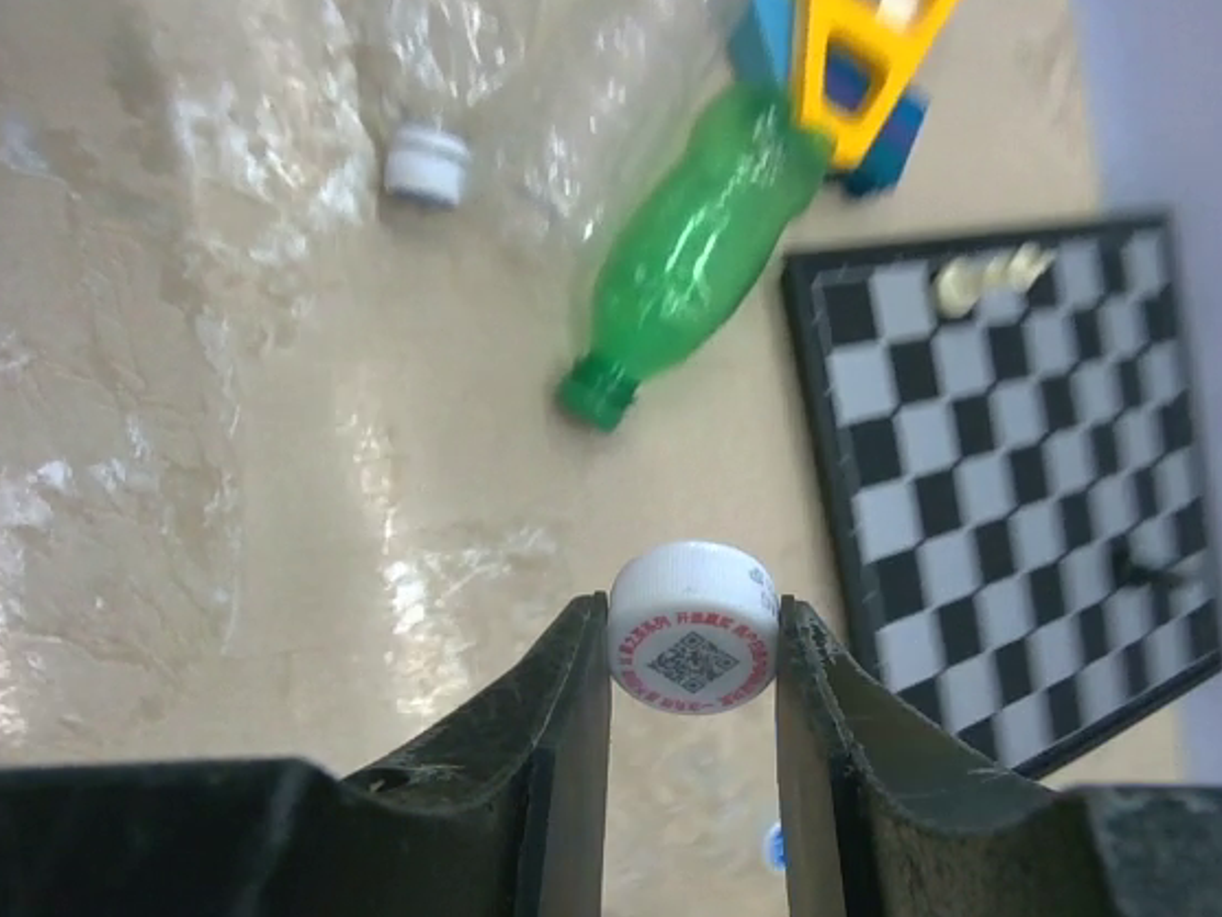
Does the green bottle located at (694,248) miss out on being the more distant of it and the white bottle cap located at (694,606) from the lens? -> no
If the white bottle cap located at (694,606) gets picked up only if it is not closer to the camera than the green bottle located at (694,248), does the white bottle cap located at (694,606) get picked up? -> no
